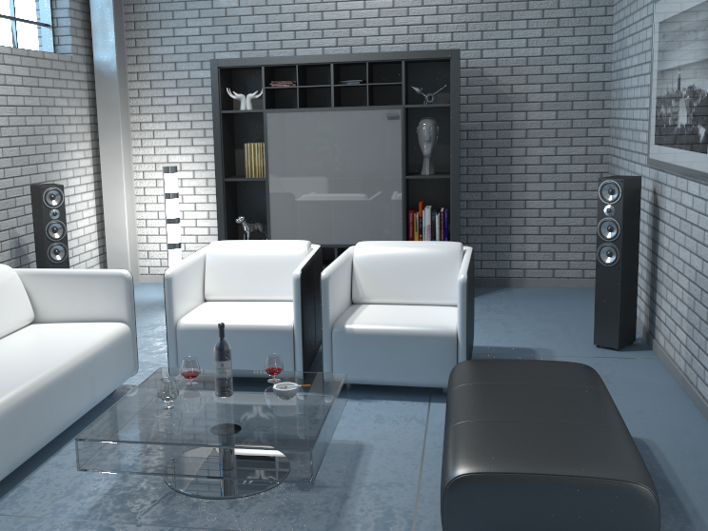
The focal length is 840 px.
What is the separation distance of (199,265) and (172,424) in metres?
1.90

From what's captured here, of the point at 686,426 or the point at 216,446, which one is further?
the point at 686,426

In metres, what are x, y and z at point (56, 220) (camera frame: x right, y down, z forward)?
(-2.01, -0.31, 5.59)

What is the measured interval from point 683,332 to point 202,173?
430 centimetres

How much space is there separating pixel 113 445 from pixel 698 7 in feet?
11.1

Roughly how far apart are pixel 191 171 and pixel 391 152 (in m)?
1.91

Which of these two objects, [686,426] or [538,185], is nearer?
[686,426]

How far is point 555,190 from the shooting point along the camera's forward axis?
6.98 meters

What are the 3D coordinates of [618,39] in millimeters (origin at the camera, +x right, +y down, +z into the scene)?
(1987, -1706, 6474)

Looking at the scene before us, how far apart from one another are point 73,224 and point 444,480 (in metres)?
4.92

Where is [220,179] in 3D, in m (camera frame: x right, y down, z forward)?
(-1.07, -0.69, 6.70)

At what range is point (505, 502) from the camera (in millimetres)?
2725

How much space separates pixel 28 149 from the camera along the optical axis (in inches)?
240

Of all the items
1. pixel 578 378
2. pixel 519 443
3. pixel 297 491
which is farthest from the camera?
pixel 578 378

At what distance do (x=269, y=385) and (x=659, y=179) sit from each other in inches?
109

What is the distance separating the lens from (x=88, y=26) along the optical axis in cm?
708

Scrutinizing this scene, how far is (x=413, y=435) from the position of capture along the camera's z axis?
12.8 ft

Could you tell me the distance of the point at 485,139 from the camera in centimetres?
697

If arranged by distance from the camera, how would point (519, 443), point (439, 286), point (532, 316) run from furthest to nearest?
point (532, 316) → point (439, 286) → point (519, 443)

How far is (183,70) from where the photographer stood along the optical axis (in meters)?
7.19

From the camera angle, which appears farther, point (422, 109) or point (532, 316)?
point (422, 109)

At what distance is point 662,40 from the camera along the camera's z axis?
4939 mm

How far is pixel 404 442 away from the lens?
383 centimetres
